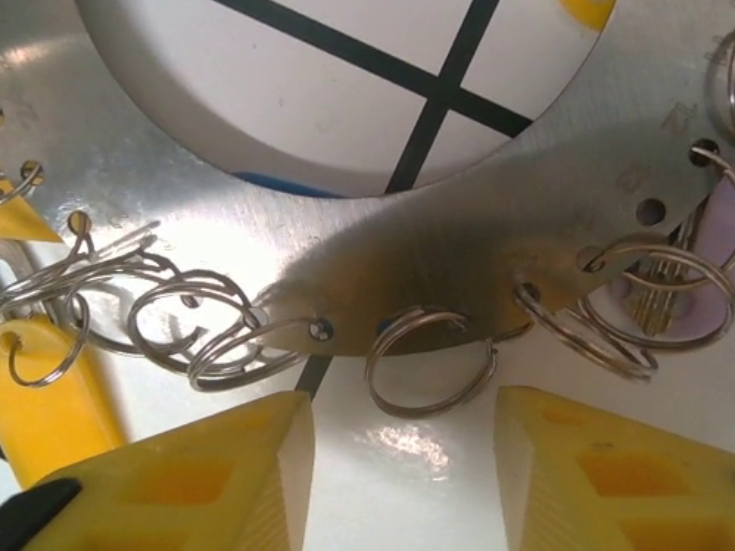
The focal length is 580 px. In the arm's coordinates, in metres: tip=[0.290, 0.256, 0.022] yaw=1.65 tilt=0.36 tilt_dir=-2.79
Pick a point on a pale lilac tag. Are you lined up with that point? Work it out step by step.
Pale lilac tag: at (722, 233)
Where the gripper would land: (410, 386)
Offset right in the picture ≈ 0.051 m
Offset up in the picture ≈ 0.028 m
Picture right, in the arm's axes = (cos(yaw), sin(yaw)) = (cos(1.65), sin(1.65)) = (-0.079, 0.997)
Picture up, in the arm's axes = (-sin(yaw), cos(yaw)) = (-0.997, -0.079)
Move = offset right × picture right + offset up × picture up = 0.051 × (-0.079, 0.997) + 0.028 × (-0.997, -0.079) = (-0.032, 0.049) m
Target = tip + move = (0.290, 0.256) + (-0.032, 0.049) = (0.258, 0.305) m
Length of the move = √((-0.032)² + 0.049²) = 0.059 m
Lined up (within 0.02 m)? 0.059 ≥ 0.02, so no
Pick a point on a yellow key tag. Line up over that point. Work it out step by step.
Yellow key tag: at (40, 376)
Where the gripper would land: (410, 386)
Offset right in the picture ≈ -0.070 m
Offset up in the picture ≈ 0.002 m
Picture right, in the arm's axes = (cos(yaw), sin(yaw)) = (cos(1.65), sin(1.65)) = (-0.079, 0.997)
Picture up, in the arm's axes = (-sin(yaw), cos(yaw)) = (-0.997, -0.079)
Move = offset right × picture right + offset up × picture up = -0.070 × (-0.079, 0.997) + 0.002 × (-0.997, -0.079) = (0.004, -0.070) m
Target = tip + move = (0.290, 0.256) + (0.004, -0.070) = (0.294, 0.186) m
Length of the move = √(0.004² + (-0.070)²) = 0.070 m
Already lined up (within 0.02 m)? 0.070 ≥ 0.02, so no
